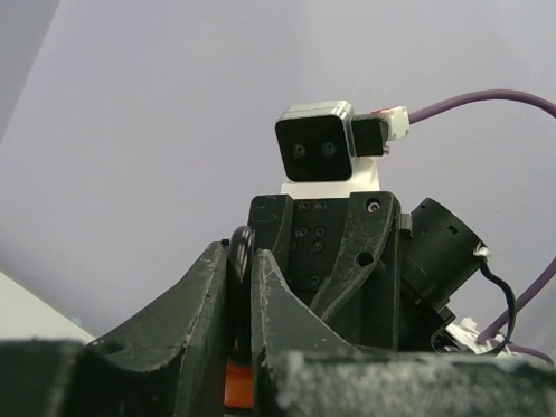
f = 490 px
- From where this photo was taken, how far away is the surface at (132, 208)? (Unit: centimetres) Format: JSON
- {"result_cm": 86.0}
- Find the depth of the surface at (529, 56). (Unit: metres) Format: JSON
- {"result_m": 0.718}
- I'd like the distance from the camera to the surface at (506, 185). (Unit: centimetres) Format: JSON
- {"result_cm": 76.7}
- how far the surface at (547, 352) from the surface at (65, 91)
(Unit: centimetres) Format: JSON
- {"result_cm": 93.5}
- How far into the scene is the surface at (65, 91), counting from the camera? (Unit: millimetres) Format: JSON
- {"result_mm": 844}
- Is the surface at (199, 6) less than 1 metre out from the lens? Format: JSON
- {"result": true}
